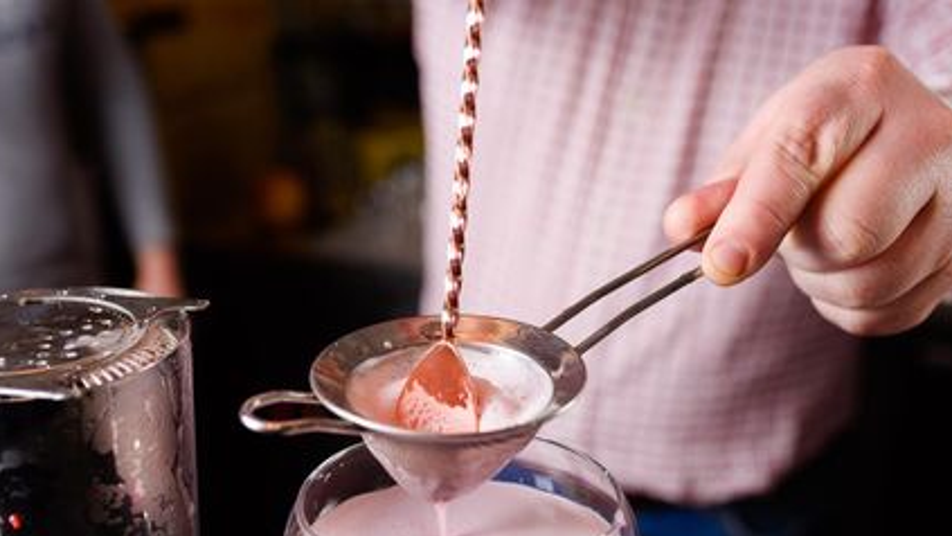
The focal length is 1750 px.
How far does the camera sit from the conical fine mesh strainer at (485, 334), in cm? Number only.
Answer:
56.1
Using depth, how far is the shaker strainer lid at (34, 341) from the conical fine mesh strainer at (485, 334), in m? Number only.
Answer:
0.142
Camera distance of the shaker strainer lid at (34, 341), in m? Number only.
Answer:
0.524
